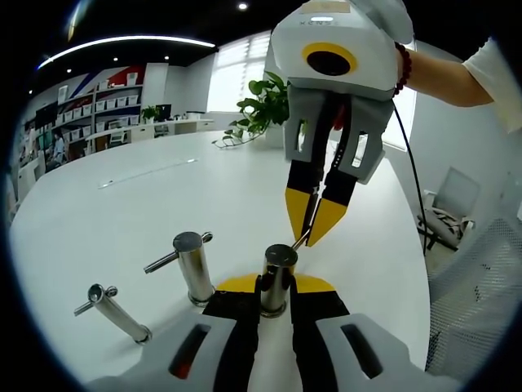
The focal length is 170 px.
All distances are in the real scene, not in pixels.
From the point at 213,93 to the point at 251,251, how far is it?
14.040 feet

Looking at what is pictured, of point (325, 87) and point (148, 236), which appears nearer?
point (325, 87)

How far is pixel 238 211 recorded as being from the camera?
25.1 centimetres

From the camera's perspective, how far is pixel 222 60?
9.587 ft

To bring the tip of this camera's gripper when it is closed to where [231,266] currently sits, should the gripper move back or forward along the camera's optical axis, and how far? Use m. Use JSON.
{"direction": "forward", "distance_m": 0.042}

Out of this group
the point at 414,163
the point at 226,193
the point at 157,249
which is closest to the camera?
the point at 157,249

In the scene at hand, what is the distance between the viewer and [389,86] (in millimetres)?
64

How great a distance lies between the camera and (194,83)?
3626mm

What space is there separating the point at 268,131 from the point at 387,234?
0.610 metres

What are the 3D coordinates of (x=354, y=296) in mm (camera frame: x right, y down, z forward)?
(81, 96, 137)

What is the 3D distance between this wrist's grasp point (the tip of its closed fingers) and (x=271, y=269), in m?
0.030

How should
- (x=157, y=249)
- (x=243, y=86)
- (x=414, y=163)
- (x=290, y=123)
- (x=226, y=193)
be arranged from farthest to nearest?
(x=243, y=86) > (x=414, y=163) > (x=226, y=193) > (x=157, y=249) > (x=290, y=123)

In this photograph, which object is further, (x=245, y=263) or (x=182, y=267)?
(x=245, y=263)

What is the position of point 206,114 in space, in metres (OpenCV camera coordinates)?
(-1.569, -2.027, 3.546)

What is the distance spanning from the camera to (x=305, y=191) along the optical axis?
127 millimetres

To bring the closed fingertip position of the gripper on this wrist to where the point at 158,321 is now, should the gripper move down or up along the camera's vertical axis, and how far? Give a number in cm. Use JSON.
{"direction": "down", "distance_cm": 3.7}

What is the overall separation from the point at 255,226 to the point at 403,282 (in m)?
0.209

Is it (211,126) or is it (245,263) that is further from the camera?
(211,126)

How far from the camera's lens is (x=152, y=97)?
331.5 cm

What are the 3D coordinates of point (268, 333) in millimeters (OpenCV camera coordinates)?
(-3, 102, 101)

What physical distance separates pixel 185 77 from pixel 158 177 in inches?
221.15

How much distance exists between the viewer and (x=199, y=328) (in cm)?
5.1

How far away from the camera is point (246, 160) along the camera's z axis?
50.1 cm

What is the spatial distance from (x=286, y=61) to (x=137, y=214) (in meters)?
0.261

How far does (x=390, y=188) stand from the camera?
0.500 m

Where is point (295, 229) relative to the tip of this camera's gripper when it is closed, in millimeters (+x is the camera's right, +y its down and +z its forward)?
(15, -34, 22)

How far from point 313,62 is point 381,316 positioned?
0.674 feet
